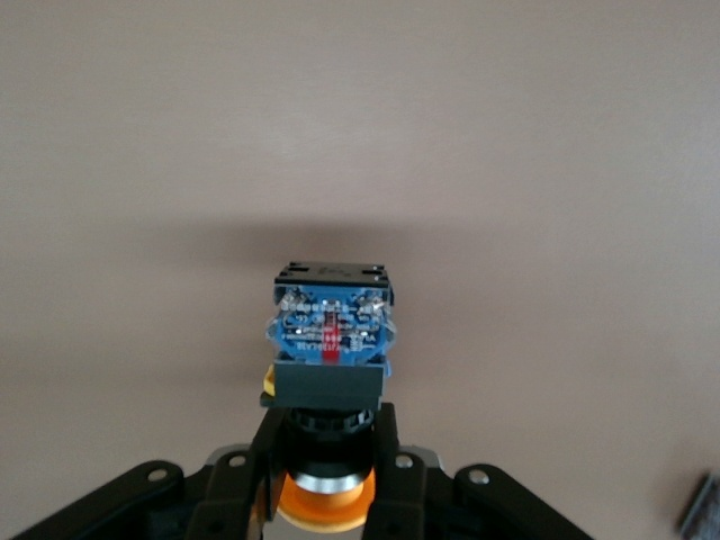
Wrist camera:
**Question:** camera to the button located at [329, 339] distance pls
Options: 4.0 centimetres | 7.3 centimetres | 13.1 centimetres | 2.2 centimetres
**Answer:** 13.1 centimetres

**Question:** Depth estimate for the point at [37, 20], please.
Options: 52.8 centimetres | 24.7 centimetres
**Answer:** 24.7 centimetres

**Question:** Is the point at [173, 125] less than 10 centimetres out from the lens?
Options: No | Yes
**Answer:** No

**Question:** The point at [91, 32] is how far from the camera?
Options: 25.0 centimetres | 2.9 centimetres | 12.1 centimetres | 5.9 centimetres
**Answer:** 25.0 centimetres

